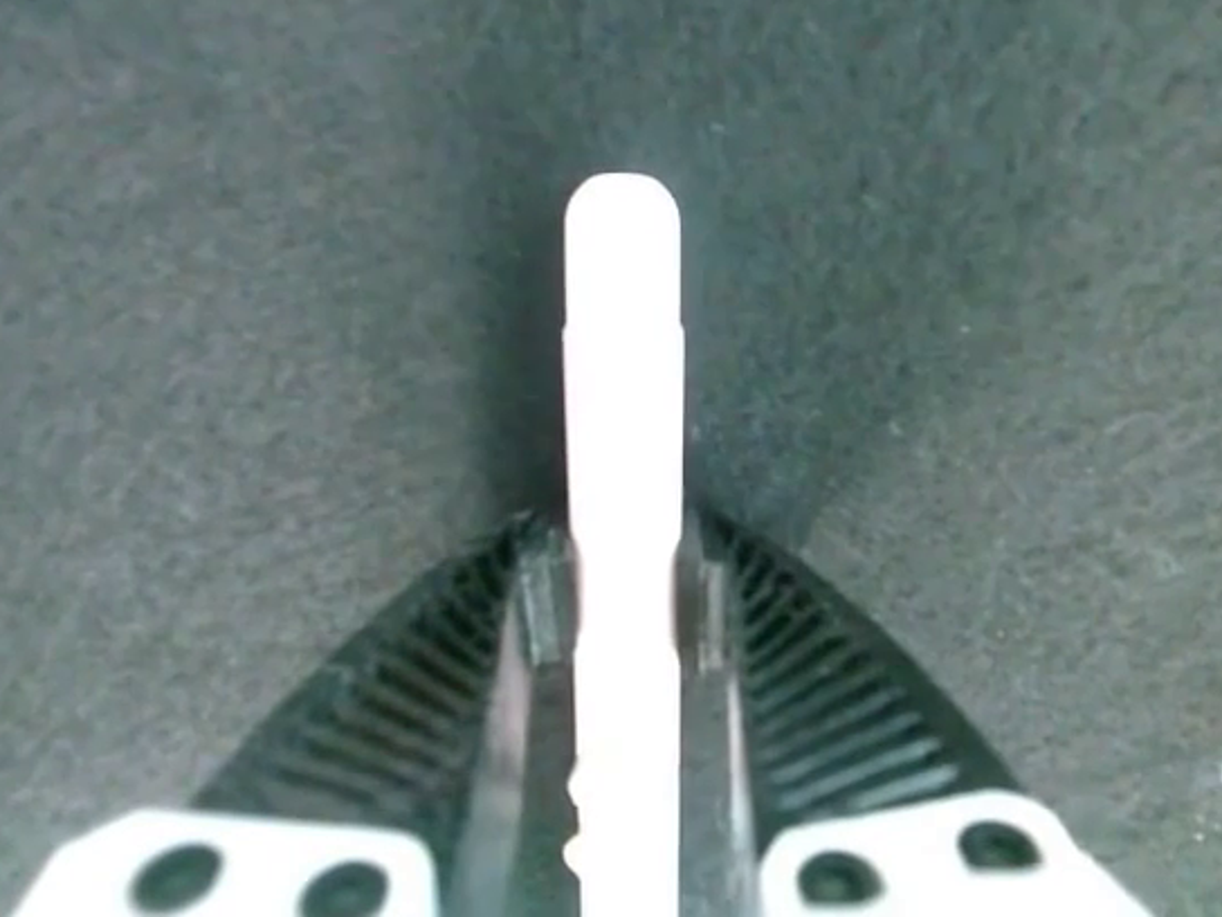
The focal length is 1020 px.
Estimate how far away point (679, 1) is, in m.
0.117
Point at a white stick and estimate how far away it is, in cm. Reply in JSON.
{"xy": [625, 232], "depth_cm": 12.4}
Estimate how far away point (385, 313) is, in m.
0.127
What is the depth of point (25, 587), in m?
0.138
